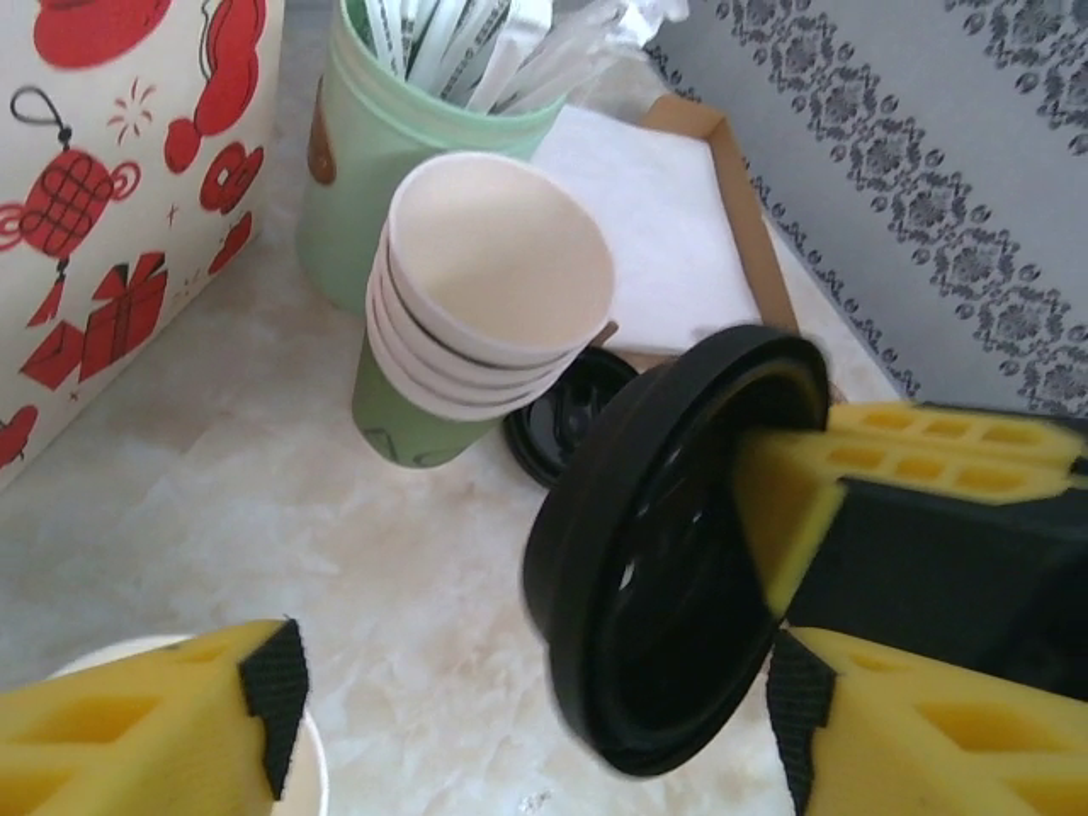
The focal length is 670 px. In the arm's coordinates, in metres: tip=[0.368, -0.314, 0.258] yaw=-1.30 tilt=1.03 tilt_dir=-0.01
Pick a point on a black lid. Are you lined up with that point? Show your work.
Black lid: pixel (655, 621)
Where the gripper would land if lowered vertically: (304, 744)
Offset right in the picture ~ 0.046 m
Offset up in the picture ~ 0.017 m
Picture right, in the arm's axes = (cos(yaw), sin(yaw)) = (cos(-1.30), sin(-1.30)) = (0.267, -0.964)
Picture up, in the arm's axes = (-sin(yaw), cos(yaw)) = (0.964, 0.267)
Move = offset right * picture right + offset up * picture up = 0.046 * (0.267, -0.964) + 0.017 * (0.964, 0.267) = (0.029, -0.040) m
New position = tip + move = (0.368, -0.314) + (0.029, -0.040) = (0.397, -0.354) m
Distance to move = sqrt(0.029**2 + (-0.040)**2) = 0.049 m
Lined up (within 0.02 m)? 0.049 >= 0.02, so no
